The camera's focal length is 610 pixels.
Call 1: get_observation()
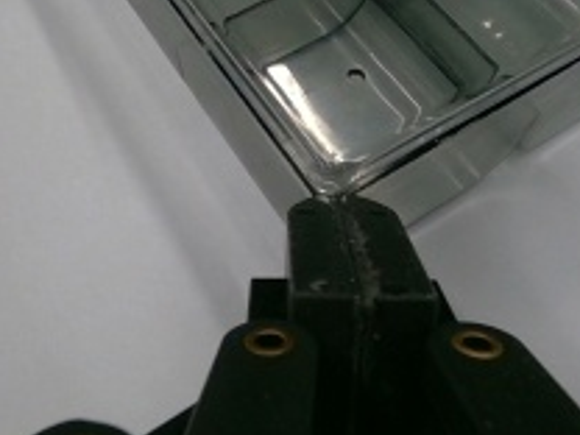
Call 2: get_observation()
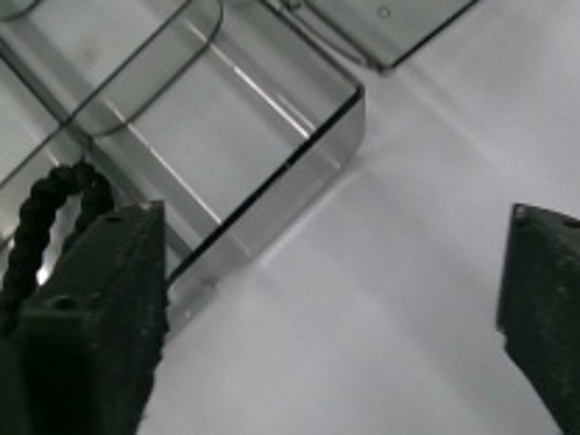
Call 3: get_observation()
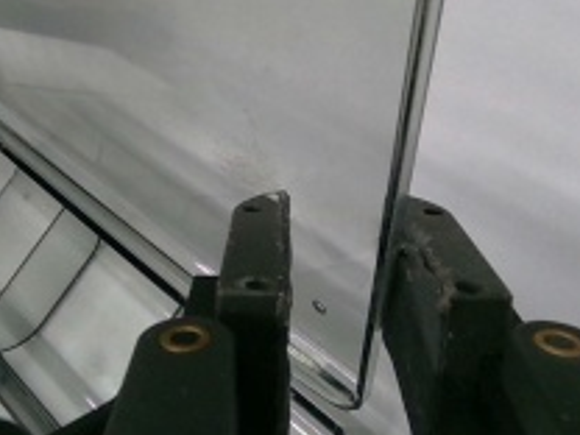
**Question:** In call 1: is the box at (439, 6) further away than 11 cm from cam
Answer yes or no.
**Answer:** Yes

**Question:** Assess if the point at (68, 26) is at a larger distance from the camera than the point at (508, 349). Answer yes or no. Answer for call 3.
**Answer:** Yes

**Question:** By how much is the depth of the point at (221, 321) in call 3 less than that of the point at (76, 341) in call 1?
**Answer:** 6.8 cm

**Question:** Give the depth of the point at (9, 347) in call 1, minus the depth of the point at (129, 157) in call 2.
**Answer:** -5.2 cm

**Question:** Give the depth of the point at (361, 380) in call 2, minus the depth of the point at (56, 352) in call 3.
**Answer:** -3.7 cm

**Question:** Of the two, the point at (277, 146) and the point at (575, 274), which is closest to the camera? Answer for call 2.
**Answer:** The point at (575, 274)

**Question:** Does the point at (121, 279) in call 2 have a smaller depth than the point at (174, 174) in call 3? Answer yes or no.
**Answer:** Yes

